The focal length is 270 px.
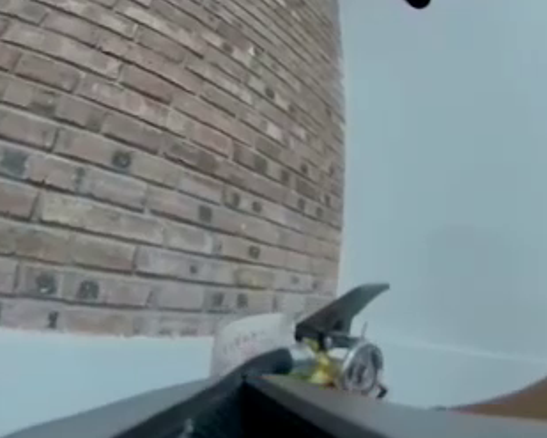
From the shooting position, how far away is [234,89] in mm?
646

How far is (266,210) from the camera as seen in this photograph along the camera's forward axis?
692 millimetres

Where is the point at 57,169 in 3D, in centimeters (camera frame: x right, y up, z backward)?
(-34.4, 8.9, -34.4)

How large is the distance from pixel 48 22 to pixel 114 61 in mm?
150

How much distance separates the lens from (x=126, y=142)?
43.6cm

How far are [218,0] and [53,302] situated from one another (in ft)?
2.751

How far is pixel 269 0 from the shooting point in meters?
0.806

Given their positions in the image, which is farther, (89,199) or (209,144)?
(209,144)

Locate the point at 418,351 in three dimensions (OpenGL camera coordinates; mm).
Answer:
(441, -380, -700)

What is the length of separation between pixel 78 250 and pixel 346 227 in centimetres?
83.9

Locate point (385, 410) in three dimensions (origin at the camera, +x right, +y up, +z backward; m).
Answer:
(0.038, -0.060, -0.072)

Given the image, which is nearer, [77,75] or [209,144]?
[77,75]

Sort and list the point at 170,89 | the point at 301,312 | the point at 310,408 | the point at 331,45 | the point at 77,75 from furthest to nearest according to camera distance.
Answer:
the point at 331,45
the point at 301,312
the point at 170,89
the point at 77,75
the point at 310,408

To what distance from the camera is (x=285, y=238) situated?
0.739 m

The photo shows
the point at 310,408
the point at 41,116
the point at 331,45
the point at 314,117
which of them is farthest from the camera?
the point at 331,45

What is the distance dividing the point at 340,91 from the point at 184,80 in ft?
2.476

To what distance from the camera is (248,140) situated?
66.6 centimetres

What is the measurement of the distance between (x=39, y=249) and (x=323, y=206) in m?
0.780

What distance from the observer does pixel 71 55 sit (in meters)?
0.363

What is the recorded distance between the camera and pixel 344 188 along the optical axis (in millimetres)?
1009

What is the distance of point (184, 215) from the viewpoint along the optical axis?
0.517m

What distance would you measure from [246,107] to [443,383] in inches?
36.73

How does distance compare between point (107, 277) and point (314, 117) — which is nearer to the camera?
point (107, 277)
